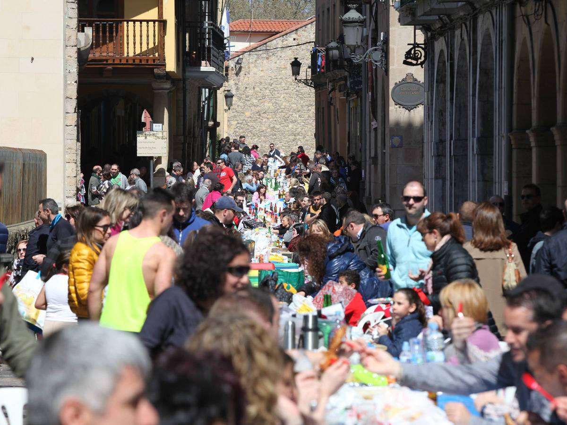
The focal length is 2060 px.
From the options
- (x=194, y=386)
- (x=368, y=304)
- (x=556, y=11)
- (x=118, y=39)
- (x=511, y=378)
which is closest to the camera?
(x=194, y=386)

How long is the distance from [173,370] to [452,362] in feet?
21.7

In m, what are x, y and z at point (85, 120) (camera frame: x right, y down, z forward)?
(-5.86, -2.72, 61.01)

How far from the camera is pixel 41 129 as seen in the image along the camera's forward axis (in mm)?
35019

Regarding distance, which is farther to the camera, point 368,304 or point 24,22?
point 24,22

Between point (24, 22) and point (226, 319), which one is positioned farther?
point (24, 22)

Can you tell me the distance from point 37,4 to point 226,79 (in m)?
42.5

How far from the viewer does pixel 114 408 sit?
5280 millimetres

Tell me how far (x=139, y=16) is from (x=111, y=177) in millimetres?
12033

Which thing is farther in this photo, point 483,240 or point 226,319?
point 483,240

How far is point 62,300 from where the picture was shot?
16.0 meters

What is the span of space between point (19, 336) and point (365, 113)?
52.3 m

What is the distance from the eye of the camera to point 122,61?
2037 inches

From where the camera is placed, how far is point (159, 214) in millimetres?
11959

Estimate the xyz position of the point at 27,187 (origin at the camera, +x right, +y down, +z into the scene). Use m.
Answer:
(-3.95, -0.39, 31.74)

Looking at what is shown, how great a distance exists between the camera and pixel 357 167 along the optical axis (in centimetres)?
5788

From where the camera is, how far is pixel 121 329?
38.2 ft

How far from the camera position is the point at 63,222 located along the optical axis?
68.2 feet

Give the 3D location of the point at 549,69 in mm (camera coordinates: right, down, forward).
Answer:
(3431, -1851, 26588)

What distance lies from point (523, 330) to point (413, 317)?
5912 millimetres

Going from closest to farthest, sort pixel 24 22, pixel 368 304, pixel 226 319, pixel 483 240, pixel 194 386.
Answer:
pixel 194 386
pixel 226 319
pixel 483 240
pixel 368 304
pixel 24 22

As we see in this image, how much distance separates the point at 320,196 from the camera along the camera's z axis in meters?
34.7

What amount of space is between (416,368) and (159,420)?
5.28 meters
